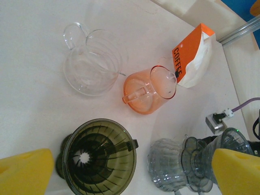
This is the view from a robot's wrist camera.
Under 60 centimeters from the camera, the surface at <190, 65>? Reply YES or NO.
YES.
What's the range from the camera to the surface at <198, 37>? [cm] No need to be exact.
44
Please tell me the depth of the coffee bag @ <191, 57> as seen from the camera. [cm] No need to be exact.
45
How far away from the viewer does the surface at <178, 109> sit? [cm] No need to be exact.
46
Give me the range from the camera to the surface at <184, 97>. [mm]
498
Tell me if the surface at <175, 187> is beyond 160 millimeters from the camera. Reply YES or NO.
YES.
